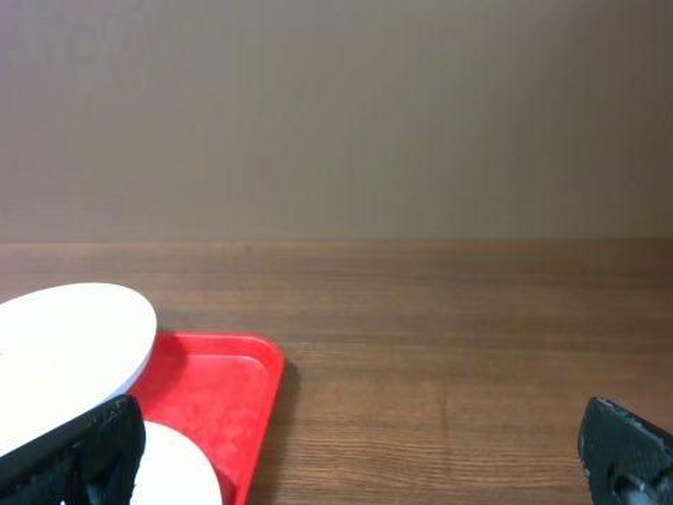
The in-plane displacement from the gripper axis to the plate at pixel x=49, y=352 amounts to 27.1 centimetres left and 17.1 centimetres down.
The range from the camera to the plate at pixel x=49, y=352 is 38.9 centimetres.
